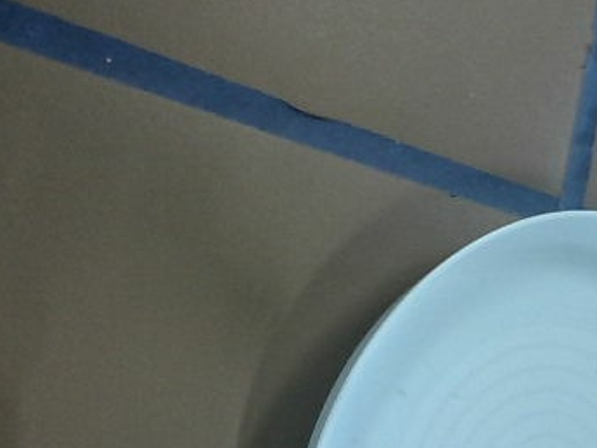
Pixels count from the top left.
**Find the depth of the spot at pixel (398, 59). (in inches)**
~8.9in

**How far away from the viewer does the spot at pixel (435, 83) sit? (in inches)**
~9.1in

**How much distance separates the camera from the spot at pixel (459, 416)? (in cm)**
~22.9cm

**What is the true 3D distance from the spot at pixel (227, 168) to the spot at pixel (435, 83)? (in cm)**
~6.8cm

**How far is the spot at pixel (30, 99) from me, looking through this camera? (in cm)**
~18.6cm

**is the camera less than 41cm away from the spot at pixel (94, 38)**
yes

